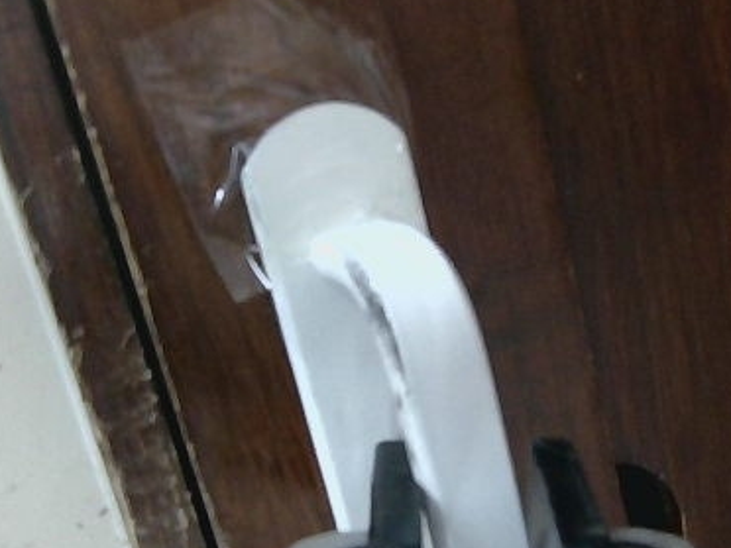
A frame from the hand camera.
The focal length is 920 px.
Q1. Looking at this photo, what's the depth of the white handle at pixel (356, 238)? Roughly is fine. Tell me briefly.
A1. Close to 16 cm.

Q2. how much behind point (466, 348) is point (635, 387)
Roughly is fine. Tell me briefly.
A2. Looks like 6 cm.

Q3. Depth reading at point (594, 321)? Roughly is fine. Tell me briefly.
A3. Roughly 20 cm.

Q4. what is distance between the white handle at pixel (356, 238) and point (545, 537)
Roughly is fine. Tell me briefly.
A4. Roughly 6 cm in a straight line.

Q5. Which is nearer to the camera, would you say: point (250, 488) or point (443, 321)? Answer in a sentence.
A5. Point (443, 321) is closer to the camera.

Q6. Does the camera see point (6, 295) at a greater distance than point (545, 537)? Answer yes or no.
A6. Yes.

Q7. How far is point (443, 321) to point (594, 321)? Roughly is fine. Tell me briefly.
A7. Just about 6 cm.

